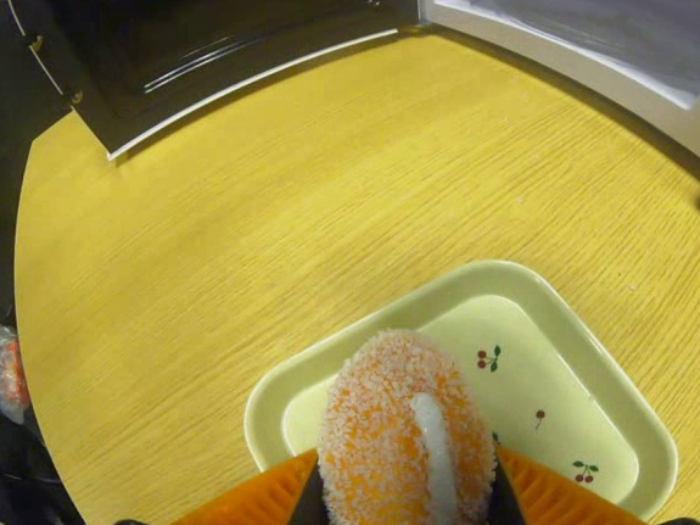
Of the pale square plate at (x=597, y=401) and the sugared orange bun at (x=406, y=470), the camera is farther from the pale square plate.
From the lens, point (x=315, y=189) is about 22.0 centimetres away.
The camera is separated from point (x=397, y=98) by 25.9 centimetres.
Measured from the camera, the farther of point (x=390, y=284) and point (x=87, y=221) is point (x=87, y=221).
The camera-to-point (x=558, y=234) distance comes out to 17.5 centimetres.
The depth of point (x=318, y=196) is 21.6 centimetres.
